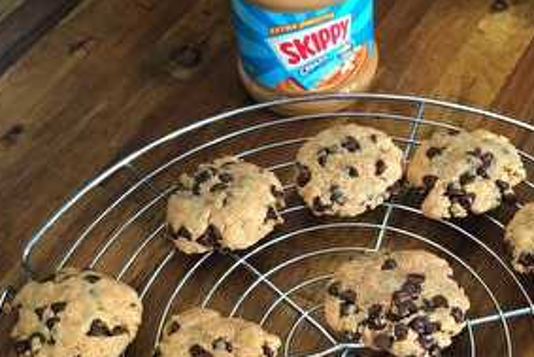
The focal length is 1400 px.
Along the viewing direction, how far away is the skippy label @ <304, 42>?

689 millimetres

